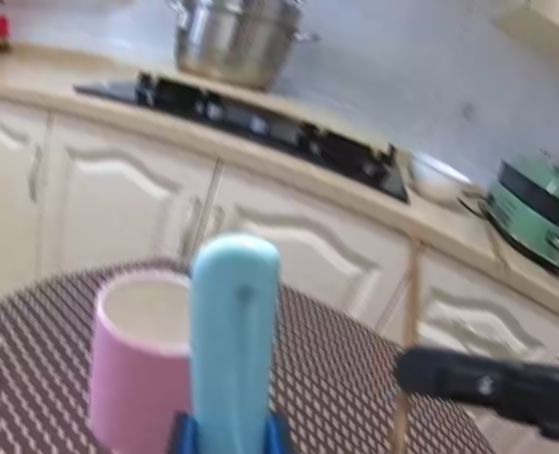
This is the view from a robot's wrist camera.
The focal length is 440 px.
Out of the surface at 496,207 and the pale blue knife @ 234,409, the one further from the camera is the surface at 496,207.
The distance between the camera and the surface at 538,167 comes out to 36.5 inches.
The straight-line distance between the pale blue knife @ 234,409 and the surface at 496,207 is 42.4 inches.
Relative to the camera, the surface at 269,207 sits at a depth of 32.8 inches.
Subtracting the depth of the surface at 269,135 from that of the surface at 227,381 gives -32.5 inches.
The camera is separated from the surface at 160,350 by 8.9 inches.
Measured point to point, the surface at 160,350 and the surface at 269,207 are 24.3 inches apart.
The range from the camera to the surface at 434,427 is 15.9 inches.
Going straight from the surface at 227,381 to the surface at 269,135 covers 33.8 inches.
